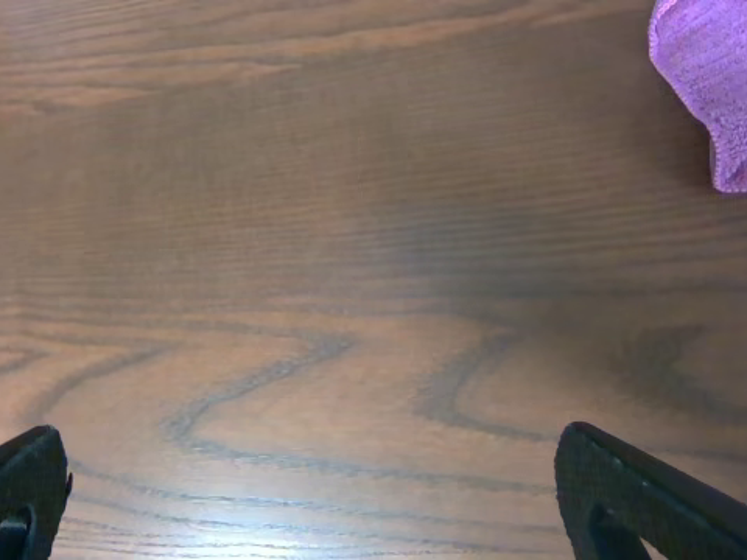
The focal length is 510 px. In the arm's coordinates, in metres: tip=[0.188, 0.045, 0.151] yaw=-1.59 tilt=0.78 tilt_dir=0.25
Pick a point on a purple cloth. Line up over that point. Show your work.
Purple cloth: pixel (729, 44)
Spot straight below the gripper: (390, 452)
Error right in the image ≈ 0.174 m
Error up in the image ≈ 0.189 m
Image right, in the arm's axes = (cos(yaw), sin(yaw)) = (cos(-1.59), sin(-1.59)) = (-0.019, -1.000)
Image up, in the arm's axes = (-sin(yaw), cos(yaw)) = (1.000, -0.019)
Move = error right × image right + error up × image up = 0.174 × (-0.019, -1.000) + 0.189 × (1.000, -0.019) = (0.186, -0.178) m
New position = tip + move = (0.188, 0.045) + (0.186, -0.178) = (0.374, -0.133) m
Distance to move = √(0.186² + (-0.178)²) = 0.257 m
Lined up already (within 0.02 m)? 0.257 ≥ 0.02, so no
